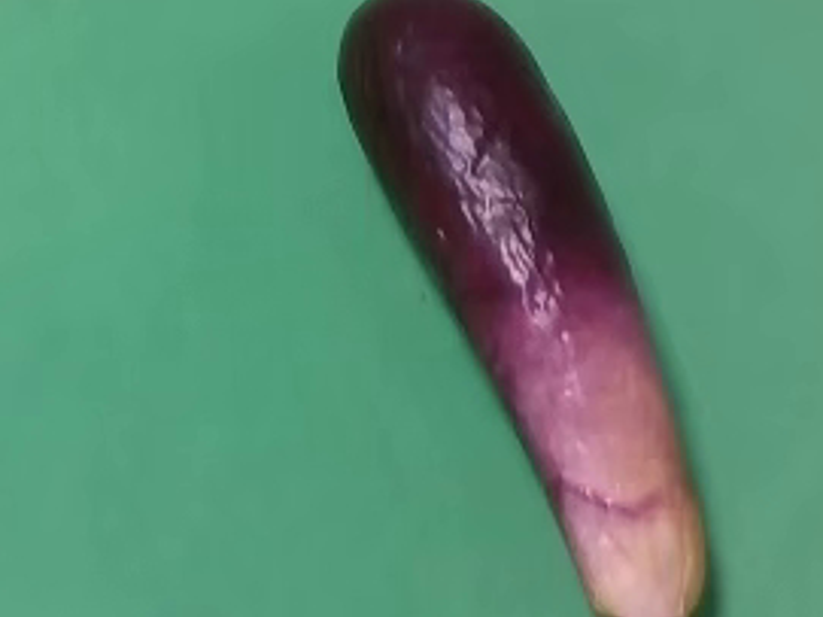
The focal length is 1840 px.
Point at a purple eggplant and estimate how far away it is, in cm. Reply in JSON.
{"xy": [469, 144], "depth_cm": 32.7}
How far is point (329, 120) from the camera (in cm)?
38.9
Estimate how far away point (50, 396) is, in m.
0.351
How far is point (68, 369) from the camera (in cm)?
35.5
